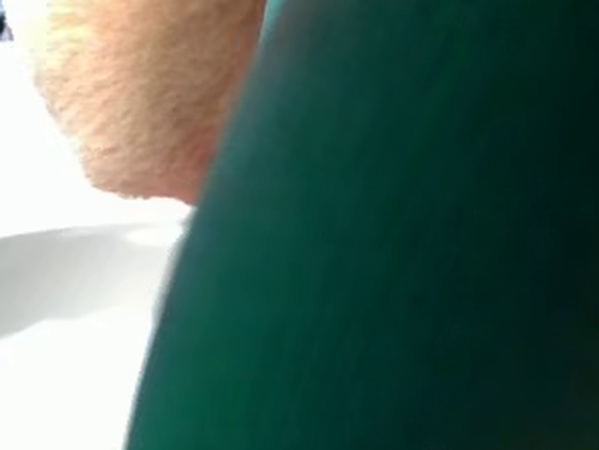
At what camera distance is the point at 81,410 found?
0.305 metres

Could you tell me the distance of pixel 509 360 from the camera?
62mm

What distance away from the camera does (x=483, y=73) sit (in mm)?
54

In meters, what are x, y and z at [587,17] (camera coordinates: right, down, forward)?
(0.019, -0.013, 0.054)

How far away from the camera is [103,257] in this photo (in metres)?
0.384

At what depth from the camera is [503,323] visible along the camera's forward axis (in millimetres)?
61

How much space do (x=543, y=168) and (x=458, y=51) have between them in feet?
0.034

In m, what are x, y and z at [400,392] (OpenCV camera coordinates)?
(0.007, 0.013, 0.060)

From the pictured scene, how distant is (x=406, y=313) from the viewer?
5.8 centimetres

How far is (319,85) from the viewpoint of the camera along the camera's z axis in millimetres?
55

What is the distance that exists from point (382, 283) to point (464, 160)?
1.0 cm

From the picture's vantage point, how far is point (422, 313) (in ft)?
0.193

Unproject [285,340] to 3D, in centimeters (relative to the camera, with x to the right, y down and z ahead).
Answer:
(-0.1, 0.8, 5.8)

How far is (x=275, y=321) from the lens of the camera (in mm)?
58
